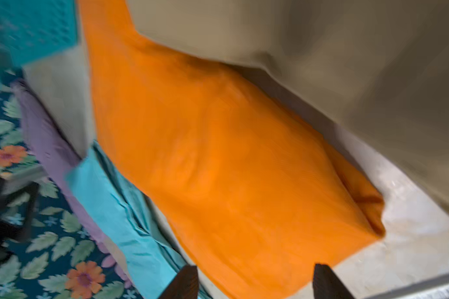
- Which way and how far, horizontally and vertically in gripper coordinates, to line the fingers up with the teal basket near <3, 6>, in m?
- The in-plane displacement from the gripper axis to the teal basket near <3, 6> amounts to 0.249 m left and 0.115 m up.
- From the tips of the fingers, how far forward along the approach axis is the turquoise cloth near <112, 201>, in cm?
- 21.5 cm ahead.
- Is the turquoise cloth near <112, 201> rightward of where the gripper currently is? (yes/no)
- no
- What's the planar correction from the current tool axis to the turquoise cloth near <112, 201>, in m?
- Move the gripper 0.209 m left and 0.128 m down.
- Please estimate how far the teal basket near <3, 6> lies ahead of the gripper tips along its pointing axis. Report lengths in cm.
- The teal basket near <3, 6> is 20.1 cm ahead.
